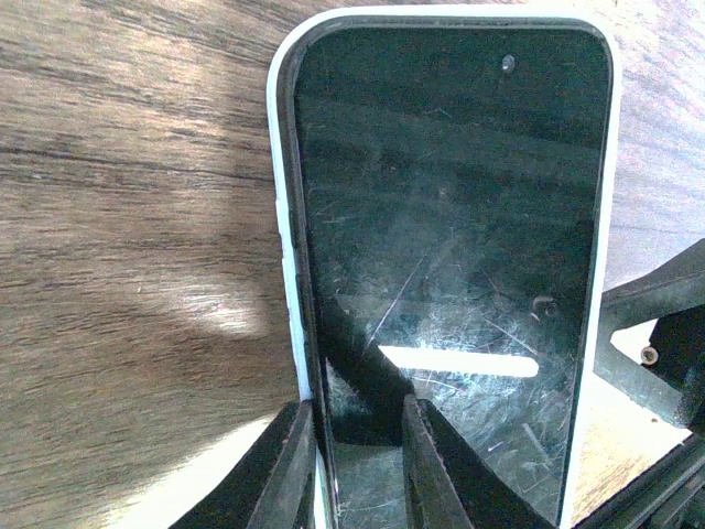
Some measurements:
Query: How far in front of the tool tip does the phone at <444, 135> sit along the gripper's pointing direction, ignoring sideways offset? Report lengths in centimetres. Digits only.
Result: 1.6
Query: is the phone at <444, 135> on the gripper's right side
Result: yes
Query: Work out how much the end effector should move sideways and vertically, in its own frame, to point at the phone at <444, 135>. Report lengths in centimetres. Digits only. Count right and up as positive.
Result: (1.7, 6.0)
